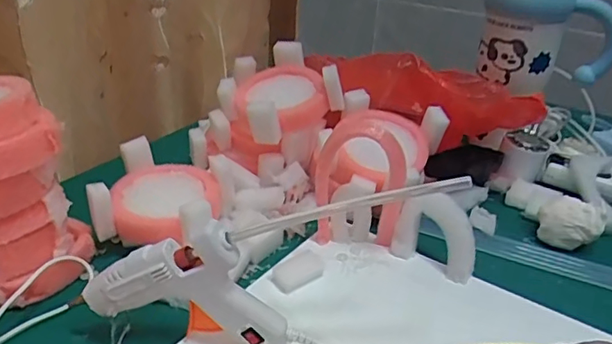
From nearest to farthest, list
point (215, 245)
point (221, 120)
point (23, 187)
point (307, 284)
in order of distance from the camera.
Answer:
point (215, 245), point (23, 187), point (307, 284), point (221, 120)

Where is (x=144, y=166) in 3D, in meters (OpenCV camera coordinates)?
(-0.161, -0.005, 0.537)

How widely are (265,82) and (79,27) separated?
215 millimetres

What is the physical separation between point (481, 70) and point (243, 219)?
0.379 metres

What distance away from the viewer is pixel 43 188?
0.425 metres

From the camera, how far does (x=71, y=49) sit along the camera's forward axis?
0.600m

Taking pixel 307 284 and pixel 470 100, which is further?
pixel 470 100

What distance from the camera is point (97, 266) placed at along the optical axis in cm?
48.9

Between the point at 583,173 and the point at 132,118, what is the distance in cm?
59.8

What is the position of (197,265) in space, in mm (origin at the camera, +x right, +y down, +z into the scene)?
(-73, 63, 362)

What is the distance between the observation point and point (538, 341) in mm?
448

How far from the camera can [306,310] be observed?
0.438 metres

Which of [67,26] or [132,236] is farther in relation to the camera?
[67,26]

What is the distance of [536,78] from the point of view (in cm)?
65.6

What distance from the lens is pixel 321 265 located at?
48.3 cm

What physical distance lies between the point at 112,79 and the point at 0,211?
331mm

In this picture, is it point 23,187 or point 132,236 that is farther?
point 132,236

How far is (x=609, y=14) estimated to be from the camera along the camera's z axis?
604mm

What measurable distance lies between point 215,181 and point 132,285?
0.553 feet

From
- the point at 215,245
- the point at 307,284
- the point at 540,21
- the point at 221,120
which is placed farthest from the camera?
the point at 540,21

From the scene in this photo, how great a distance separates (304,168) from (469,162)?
0.186 m

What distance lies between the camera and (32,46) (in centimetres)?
57.6

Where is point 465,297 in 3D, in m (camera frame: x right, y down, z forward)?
(0.139, 0.110, 0.469)
